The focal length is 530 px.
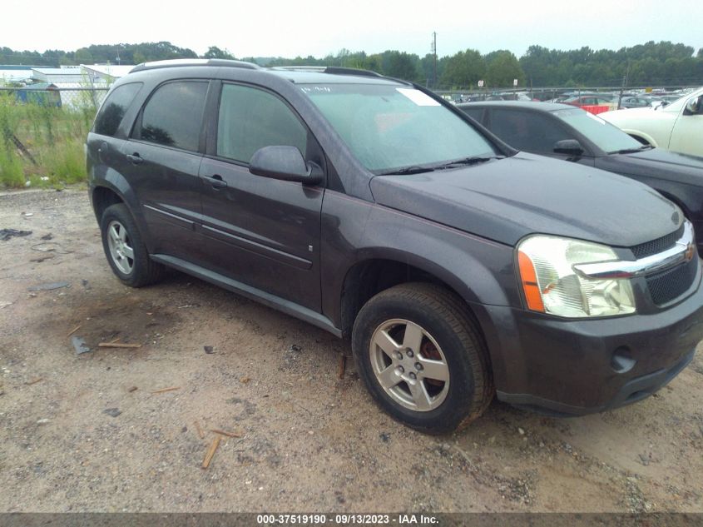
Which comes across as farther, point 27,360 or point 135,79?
point 135,79

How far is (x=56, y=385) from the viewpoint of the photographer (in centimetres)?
324

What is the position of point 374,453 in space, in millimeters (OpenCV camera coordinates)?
(116, 942, 2646)

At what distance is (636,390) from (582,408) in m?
0.25

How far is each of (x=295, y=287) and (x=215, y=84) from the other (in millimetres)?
1563

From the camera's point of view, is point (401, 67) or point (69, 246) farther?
point (401, 67)

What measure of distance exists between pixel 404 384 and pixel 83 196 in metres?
7.60

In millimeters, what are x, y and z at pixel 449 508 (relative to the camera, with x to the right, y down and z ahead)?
(425, 1060, 2309)

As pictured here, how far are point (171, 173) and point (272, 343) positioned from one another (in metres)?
1.42

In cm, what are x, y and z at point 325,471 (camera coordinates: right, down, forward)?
(-12, 98, 252)

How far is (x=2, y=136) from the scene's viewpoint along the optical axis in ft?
31.0

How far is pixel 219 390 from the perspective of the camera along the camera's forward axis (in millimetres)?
3174

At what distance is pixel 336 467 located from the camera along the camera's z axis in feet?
8.35

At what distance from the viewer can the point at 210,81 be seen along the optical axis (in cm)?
372

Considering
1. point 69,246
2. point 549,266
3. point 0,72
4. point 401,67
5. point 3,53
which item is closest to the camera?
point 549,266

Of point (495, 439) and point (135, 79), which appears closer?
point (495, 439)

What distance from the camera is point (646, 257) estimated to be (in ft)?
7.80

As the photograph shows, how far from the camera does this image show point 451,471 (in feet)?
8.29

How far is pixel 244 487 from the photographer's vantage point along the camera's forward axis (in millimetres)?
2410

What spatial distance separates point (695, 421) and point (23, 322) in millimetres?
4556

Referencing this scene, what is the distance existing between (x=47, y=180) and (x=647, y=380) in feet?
32.6

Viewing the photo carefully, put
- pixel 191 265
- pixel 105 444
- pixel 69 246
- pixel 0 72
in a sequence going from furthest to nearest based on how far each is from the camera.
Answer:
1. pixel 0 72
2. pixel 69 246
3. pixel 191 265
4. pixel 105 444

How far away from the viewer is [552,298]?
7.30 ft
